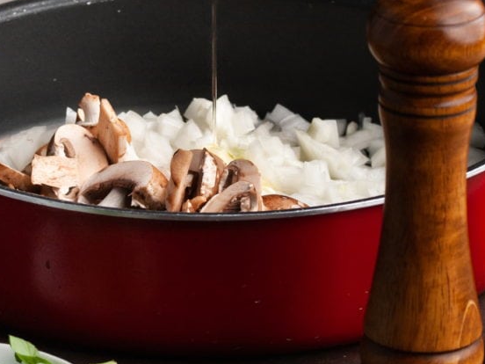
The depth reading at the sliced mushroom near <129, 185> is 99.4 centimetres.
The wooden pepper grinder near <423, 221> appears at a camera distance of 86.6 centimetres.
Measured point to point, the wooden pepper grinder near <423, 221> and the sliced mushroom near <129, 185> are 18.2 centimetres apart.
